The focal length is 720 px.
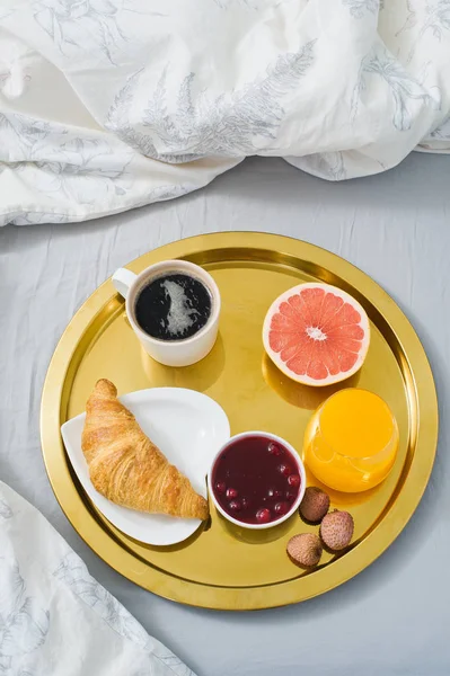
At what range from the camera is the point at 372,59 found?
1.09 m

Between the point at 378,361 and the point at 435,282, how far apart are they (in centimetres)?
17

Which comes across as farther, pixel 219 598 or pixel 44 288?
pixel 44 288

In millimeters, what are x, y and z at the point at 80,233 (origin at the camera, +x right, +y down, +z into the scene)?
(-236, -170, 1177)

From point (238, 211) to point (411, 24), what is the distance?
40 centimetres

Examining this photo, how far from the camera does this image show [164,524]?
0.95 m

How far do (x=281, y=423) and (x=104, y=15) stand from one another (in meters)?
0.66

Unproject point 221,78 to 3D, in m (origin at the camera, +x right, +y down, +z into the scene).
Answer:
(-0.01, -0.39, 1.08)

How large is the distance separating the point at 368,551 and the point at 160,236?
0.58 metres

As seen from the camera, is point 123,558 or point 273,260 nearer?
point 123,558

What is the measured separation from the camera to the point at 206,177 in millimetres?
1177

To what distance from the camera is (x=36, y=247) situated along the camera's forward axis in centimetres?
117

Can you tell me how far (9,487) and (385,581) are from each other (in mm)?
517

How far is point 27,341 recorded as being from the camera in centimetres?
111

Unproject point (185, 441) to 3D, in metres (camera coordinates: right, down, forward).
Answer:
(-0.05, 0.14, 1.00)

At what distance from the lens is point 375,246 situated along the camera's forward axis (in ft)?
3.81

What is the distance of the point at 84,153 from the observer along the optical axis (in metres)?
1.16

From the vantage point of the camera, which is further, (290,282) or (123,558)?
(290,282)

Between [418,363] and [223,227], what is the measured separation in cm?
38

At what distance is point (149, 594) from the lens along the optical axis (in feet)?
3.09

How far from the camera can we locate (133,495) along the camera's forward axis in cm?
92
